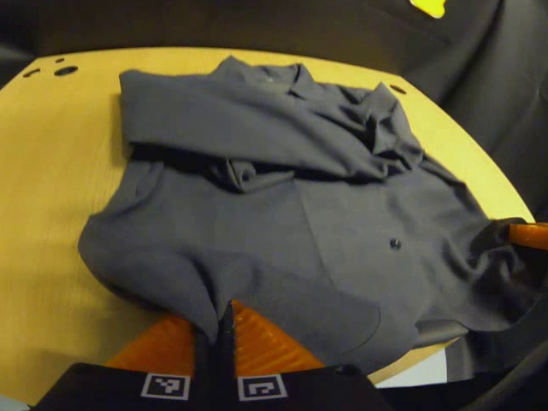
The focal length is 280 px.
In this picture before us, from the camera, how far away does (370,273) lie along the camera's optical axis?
0.829 feet

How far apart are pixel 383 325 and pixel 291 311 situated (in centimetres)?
8.3

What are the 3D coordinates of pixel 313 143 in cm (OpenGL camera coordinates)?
(4.7, 7.9, -30.5)

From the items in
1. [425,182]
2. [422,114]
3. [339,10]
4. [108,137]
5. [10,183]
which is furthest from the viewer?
[422,114]

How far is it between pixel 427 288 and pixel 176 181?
29.9cm

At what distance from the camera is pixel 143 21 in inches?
16.61

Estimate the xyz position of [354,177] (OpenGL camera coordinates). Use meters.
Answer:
(0.097, 0.036, -0.316)

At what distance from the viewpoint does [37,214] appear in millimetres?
195

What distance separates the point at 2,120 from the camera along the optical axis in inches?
10.04

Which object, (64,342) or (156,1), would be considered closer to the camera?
(64,342)

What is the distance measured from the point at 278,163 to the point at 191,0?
48.3 centimetres

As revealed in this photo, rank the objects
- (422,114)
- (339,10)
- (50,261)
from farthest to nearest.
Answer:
1. (422,114)
2. (339,10)
3. (50,261)

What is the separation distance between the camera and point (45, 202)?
20.6 cm

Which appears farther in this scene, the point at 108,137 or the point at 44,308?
the point at 108,137

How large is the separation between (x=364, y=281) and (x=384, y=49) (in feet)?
2.44

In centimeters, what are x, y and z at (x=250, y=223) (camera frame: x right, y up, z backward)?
(-2.2, -2.0, -26.0)

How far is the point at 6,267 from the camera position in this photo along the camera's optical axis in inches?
5.92

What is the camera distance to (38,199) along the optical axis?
0.20 m

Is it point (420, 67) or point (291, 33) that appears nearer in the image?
point (291, 33)

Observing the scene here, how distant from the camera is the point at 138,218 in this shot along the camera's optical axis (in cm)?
22.7

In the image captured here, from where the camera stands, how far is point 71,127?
285 mm

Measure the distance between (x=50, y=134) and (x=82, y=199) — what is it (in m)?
0.16

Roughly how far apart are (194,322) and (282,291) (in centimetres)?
8.9
